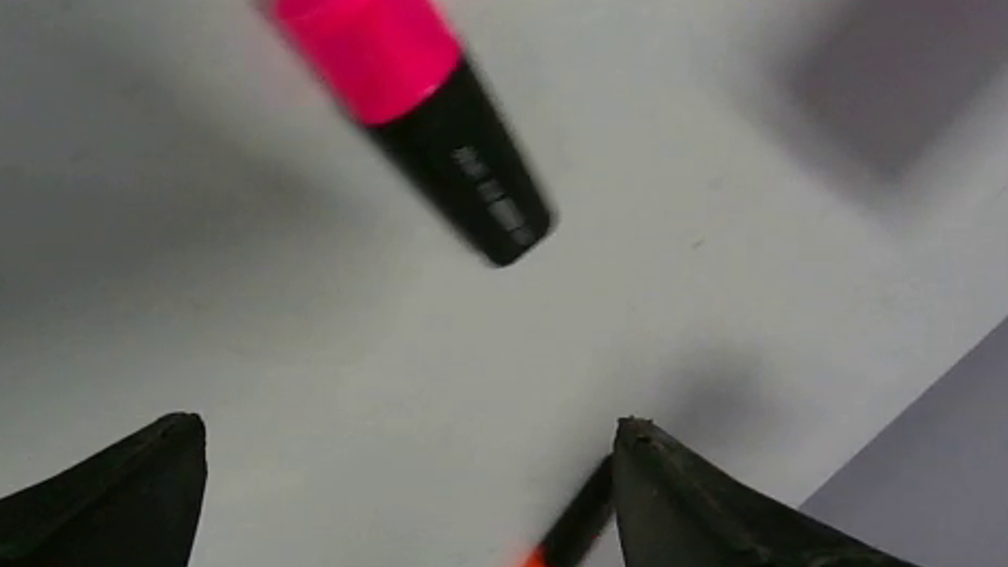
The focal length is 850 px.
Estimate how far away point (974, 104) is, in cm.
32.9
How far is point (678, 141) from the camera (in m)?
0.254
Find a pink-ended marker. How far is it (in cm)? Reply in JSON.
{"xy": [353, 5], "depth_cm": 15.4}
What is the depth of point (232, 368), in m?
0.228
